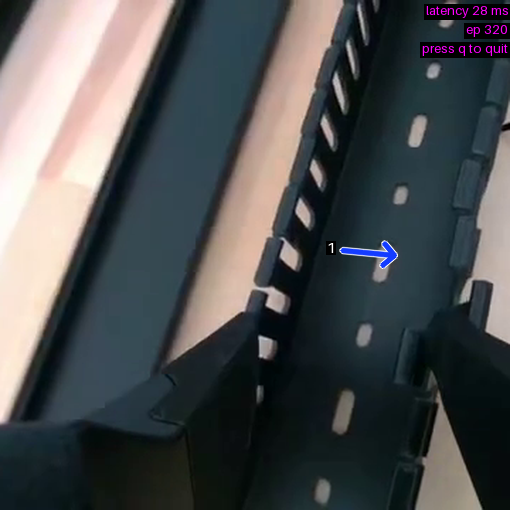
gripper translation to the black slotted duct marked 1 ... right: 1.1 cm, up: 1.5 cm, forward: 1.8 cm
